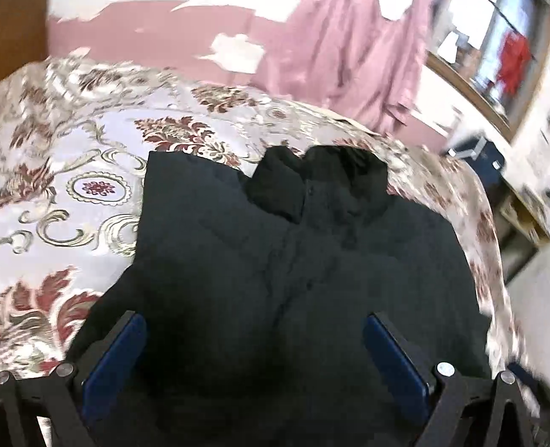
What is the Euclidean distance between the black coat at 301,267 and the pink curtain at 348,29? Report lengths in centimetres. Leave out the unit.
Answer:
99.5
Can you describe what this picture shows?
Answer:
A black garment is laid out on a patterned cover, with pink fabric behind it and the dark and blue jaws of a gripper at the bottom edge.
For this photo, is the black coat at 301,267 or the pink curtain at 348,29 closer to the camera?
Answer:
black coat
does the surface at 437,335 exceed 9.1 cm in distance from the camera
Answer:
Yes.
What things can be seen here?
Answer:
A black garment, a patterned cover, pink fabric, something red near the upper right, and gripper jaws.
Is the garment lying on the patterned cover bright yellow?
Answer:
No, it's black.
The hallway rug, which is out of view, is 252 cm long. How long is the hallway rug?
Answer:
The hallway rug is 252 cm long.
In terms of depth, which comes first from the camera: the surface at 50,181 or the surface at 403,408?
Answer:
surface at 403,408
